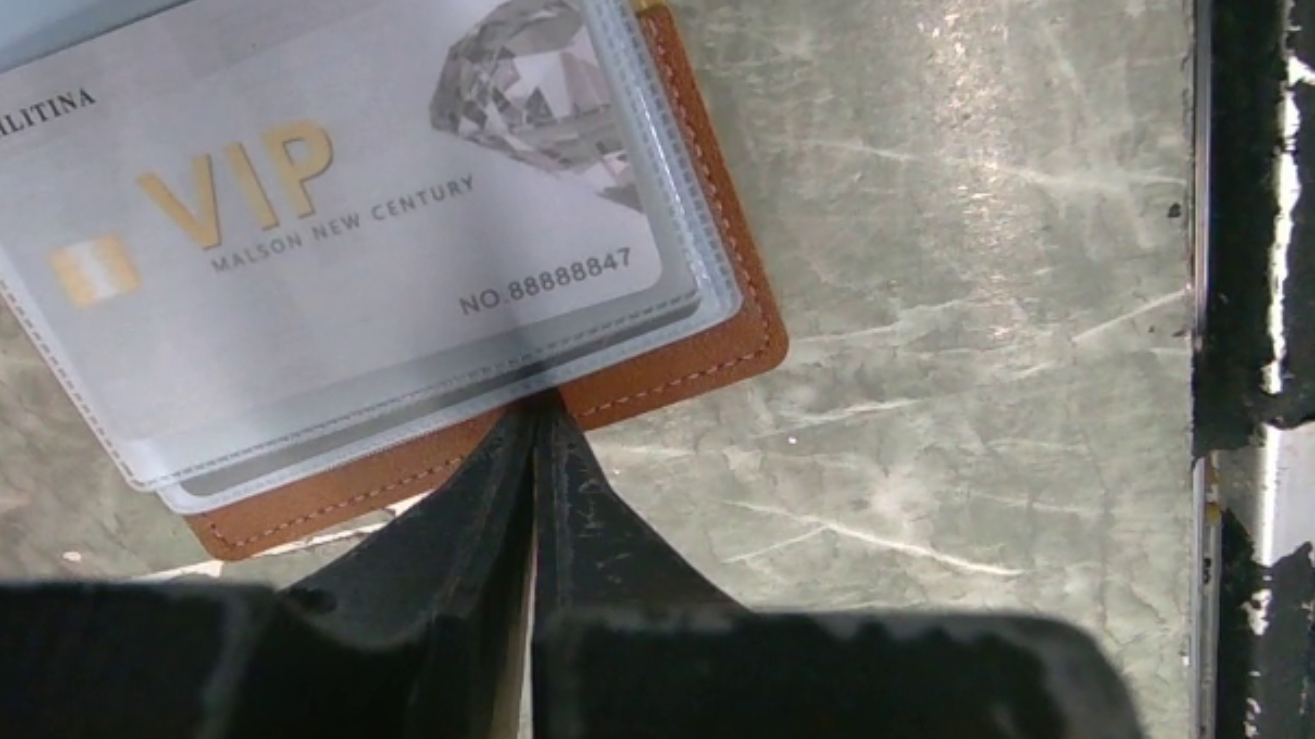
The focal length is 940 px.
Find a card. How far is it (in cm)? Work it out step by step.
Position in the image: (305, 205)
Edge pixels: (21, 318), (618, 89)
Span in pixels = √((618 - 21)² + (318 - 89)²) = 639 px
Physical span ≈ 9.0 cm
Depth = focal length × physical span / span in pixels = 940 × 9.0 / 639 = 13.2 cm
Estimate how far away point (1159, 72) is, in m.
0.128
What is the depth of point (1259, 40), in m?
0.126
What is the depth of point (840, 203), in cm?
13.7
